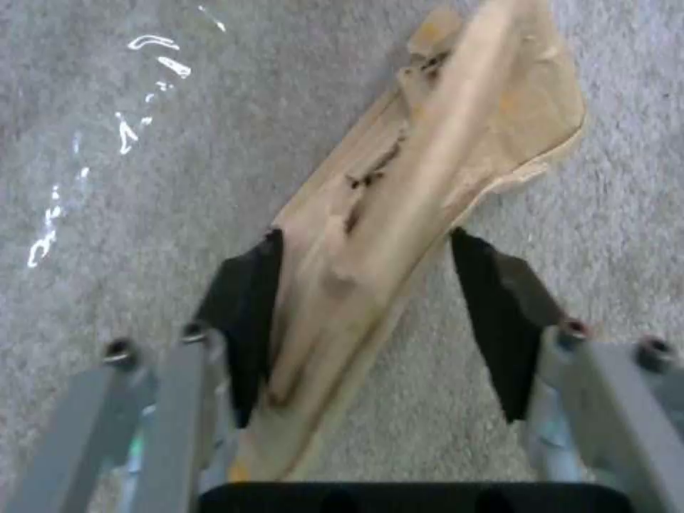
**Question:** I'd like the distance from the camera to point (x=385, y=451).
**Answer:** 15.3 centimetres

**Question:** Checking: how far is point (x=260, y=115) from my camera right now?
**Answer:** 17.0 centimetres

**Question:** Q: distance between point (x=260, y=115) and point (x=636, y=194)?
**Answer:** 18.6 centimetres

**Question:** distance point (x=414, y=412) and point (x=416, y=303)
**Answer:** 3.7 centimetres

